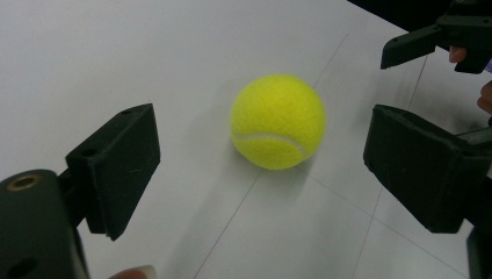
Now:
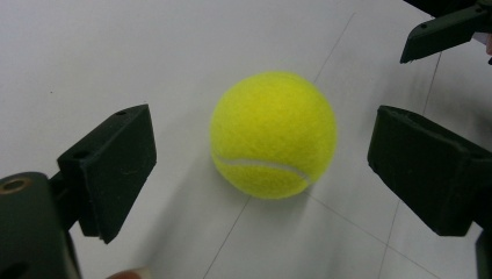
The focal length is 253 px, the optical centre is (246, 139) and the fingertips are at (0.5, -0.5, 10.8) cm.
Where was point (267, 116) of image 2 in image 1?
[272, 102]
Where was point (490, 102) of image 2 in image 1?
[467, 107]
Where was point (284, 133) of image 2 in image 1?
[284, 113]
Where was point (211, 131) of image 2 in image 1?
[231, 117]
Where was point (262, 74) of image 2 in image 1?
[269, 75]
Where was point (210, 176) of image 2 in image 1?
[229, 155]
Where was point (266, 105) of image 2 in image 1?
[271, 94]
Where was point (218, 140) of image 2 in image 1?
[236, 121]
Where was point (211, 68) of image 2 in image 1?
[229, 75]
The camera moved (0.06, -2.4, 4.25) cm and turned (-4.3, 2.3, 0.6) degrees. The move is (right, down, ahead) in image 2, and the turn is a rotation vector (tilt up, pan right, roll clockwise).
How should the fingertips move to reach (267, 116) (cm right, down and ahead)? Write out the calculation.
Same point in image 1: (272, 102)
Lens distortion: small
Corrected for the turn = (272, 102) rotated by (4.3, -2.3, -0.6) degrees = (262, 82)
Disparity in y = 82 − 116 = -34 px
Pixels from centre = 82 − 139 = -57 px
Depth = (focal length × move down − pixels from centre × move ahead) ÷ disparity = (253 × (-2.4) − (-57) × 4.25) ÷ (-34) = (-607.2 − (-242.25)) ÷ (-34) = -364.95 ÷ (-34) = 10.7 cm
Right of the camera = (x − centre x) × depth ÷ focal length = (267 − 246) × 10.7 ÷ 253 = 0.9 cm
Down from the camera = (y − centre y) × depth ÷ focal length = (116 − 139) × 10.7 ÷ 253 = -1.0 cm
From the fingertips = (right, down, depth) − fingertips = (0.9, -1.0, 10.7) − (0.5, -0.5, 10.8) = (0.4, -0.5, -0.1) cm
Between the fingers? yes
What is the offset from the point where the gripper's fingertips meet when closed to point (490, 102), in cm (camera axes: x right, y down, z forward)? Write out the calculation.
Same point in image 1: (467, 107)
Lens distortion: small
Corrected for the turn = (467, 107) rotated by (4.3, -2.3, -0.6) degrees = (452, 87)
Disparity in x = 452 − 490 = -38 px
Pixels from centre = 452 − 246 = 206 px
Depth = (focal length × move right − pixels from centre × move ahead) ÷ disparity = (253 × 0.06 − 206 × 4.25) ÷ (-38) = (15.18 − 875.5) ÷ (-38) = -860.32 ÷ (-38) = 22.6 cm
Right of the camera ≈ 22.0 cm
Down from the camera ≈ -3.3 cm
From the fingertips = (right, down, depth) − fingertips = (22.0, -3.3, 22.6) − (0.5, -0.5, 10.8) = (21.5, -2.8, 11.8) cm
Between the fingers? no
